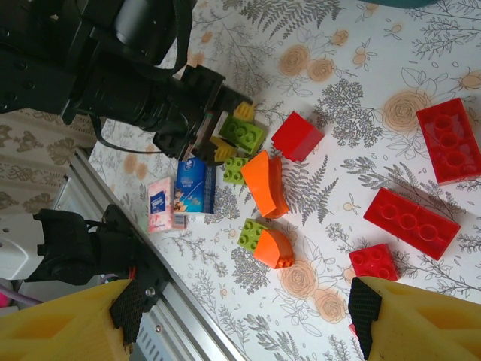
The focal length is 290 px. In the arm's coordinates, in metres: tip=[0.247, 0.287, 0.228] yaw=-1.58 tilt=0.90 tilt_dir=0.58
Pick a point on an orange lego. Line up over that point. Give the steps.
Orange lego: pixel (263, 172)
Spot straight below the gripper: (377, 270)
Offset right in the image ≈ -0.099 m
Offset up in the image ≈ 0.101 m
Image right, in the arm's axes = (cos(yaw), sin(yaw)) = (cos(-1.58), sin(-1.58)) = (-0.009, -1.000)
Image up, in the arm's axes = (-sin(yaw), cos(yaw)) = (1.000, -0.009)
Move = offset right × image right + offset up × image up = -0.099 × (-0.009, -1.000) + 0.101 × (1.000, -0.009) = (0.102, 0.098) m
New position = tip + move = (0.247, 0.287) + (0.102, 0.098) = (0.349, 0.385) m
Length of the move = √(0.102² + 0.098²) = 0.141 m
Lined up before the move (within 0.02 m)? 0.141 ≥ 0.02, so no
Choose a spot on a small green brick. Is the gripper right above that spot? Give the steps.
Small green brick: pixel (241, 133)
Spot straight below the gripper: (377, 270)
Offset right in the image ≈ -0.138 m
Offset up in the image ≈ 0.164 m
Image right, in the arm's axes = (cos(yaw), sin(yaw)) = (cos(-1.58), sin(-1.58)) = (-0.009, -1.000)
Image up, in the arm's axes = (-sin(yaw), cos(yaw)) = (1.000, -0.009)
Move = offset right × image right + offset up × image up = -0.138 × (-0.009, -1.000) + 0.164 × (1.000, -0.009) = (0.165, 0.137) m
New position = tip + move = (0.247, 0.287) + (0.165, 0.137) = (0.412, 0.424) m
Length of the move = √(0.165² + 0.137²) = 0.214 m
Lined up (within 0.02 m)? 0.214 ≥ 0.02, so no
